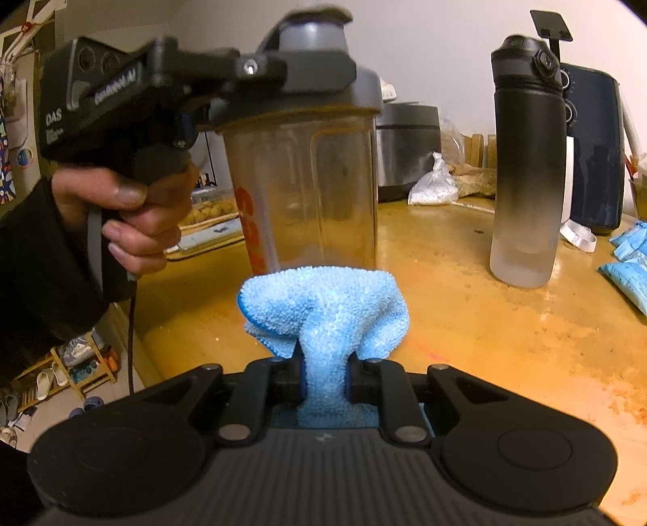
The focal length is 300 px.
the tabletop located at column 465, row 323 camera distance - 21.8 centimeters
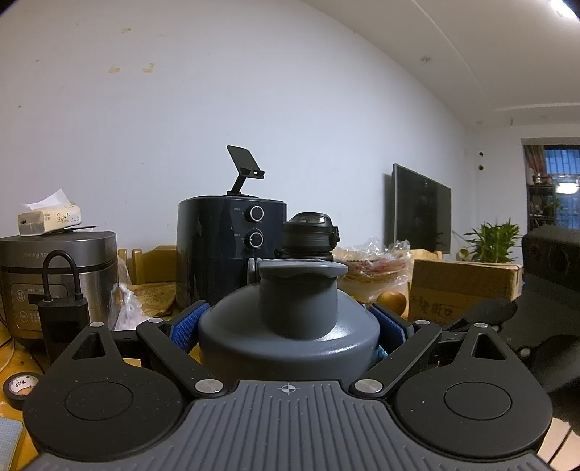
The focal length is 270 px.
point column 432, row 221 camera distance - 173.9 centimeters
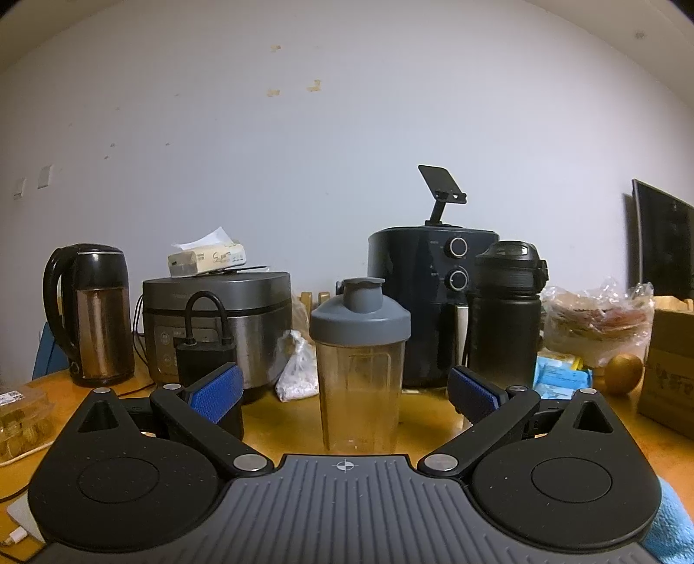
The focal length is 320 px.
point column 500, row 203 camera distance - 96.8 centimeters
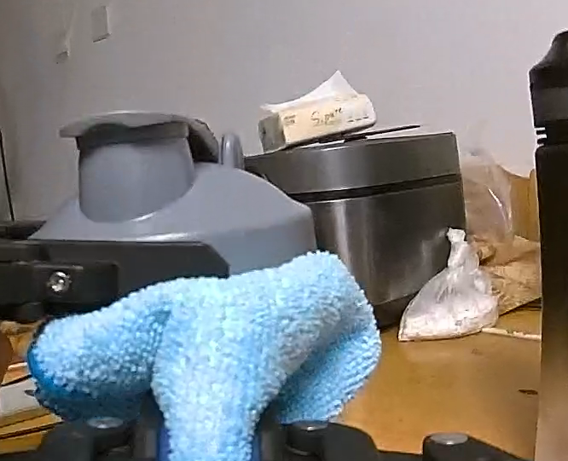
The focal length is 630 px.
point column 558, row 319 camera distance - 30.4 centimeters
